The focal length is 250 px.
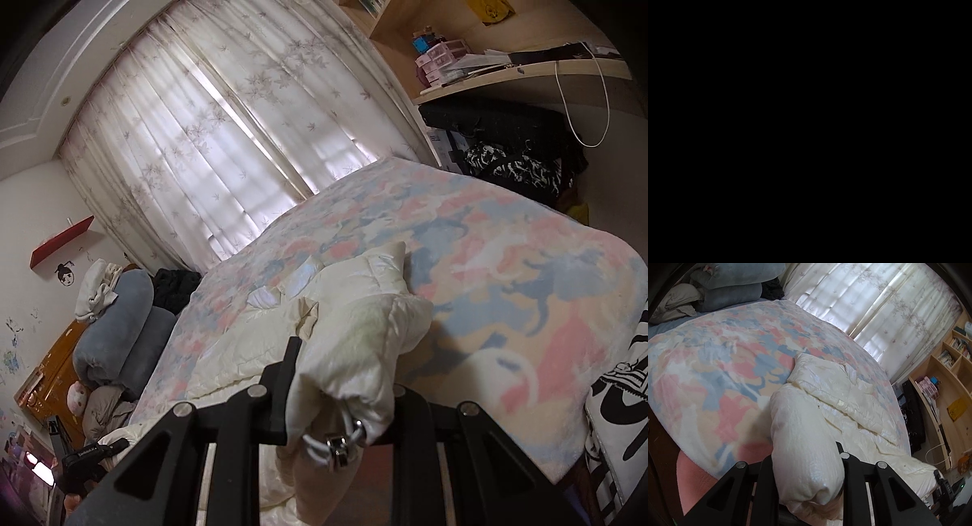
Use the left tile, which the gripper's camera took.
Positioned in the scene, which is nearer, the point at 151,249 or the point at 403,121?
the point at 403,121

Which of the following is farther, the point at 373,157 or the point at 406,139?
the point at 373,157

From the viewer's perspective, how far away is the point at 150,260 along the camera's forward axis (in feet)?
5.407

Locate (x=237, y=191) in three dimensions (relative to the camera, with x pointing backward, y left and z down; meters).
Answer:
(-1.512, 0.583, -0.586)

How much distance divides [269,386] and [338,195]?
1.172m

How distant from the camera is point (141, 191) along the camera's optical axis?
135.5 centimetres

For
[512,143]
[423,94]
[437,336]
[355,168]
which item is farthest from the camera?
[355,168]

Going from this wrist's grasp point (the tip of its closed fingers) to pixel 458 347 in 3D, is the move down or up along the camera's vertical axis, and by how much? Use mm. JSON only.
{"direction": "down", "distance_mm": 48}

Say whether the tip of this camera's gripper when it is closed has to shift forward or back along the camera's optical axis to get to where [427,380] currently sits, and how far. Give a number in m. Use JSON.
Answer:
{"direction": "forward", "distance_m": 0.130}

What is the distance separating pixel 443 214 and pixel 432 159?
98.7 centimetres

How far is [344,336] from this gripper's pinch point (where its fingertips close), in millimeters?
49

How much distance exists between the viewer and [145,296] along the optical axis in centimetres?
106.6

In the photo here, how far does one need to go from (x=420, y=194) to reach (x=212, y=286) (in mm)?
1133

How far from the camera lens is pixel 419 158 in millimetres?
1216

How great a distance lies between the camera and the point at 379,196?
84.4cm

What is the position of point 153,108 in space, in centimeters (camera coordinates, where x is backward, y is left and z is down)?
(-110.2, 118.5, -118.3)

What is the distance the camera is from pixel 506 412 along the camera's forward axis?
16.2 cm

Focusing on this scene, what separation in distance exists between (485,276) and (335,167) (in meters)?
1.377

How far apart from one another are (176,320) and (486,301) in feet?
5.004

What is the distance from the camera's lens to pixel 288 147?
1377 mm

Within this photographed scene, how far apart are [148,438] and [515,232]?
506mm

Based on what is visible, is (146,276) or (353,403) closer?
(353,403)

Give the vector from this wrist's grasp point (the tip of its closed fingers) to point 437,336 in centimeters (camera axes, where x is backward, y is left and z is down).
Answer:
(-17.5, -14.9, 4.1)

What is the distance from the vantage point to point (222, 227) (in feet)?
5.381

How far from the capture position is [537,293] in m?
0.230

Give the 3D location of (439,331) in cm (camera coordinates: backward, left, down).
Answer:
(-30.8, -15.6, 7.2)

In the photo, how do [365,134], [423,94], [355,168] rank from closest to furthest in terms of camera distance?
1. [423,94]
2. [365,134]
3. [355,168]
